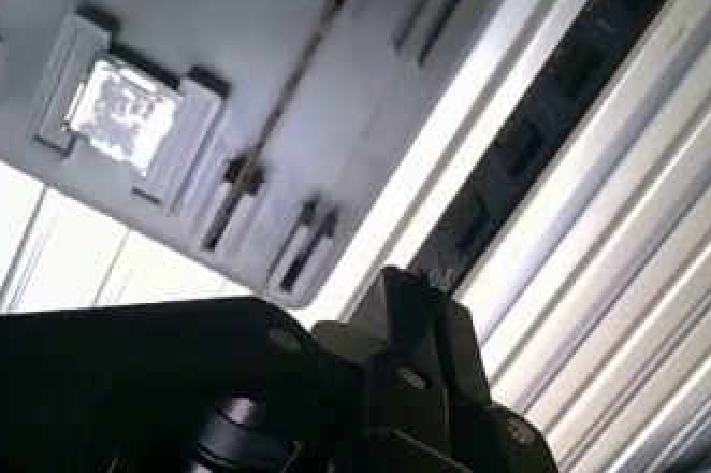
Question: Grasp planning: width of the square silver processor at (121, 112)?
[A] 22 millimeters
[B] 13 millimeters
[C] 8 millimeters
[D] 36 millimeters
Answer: [D]

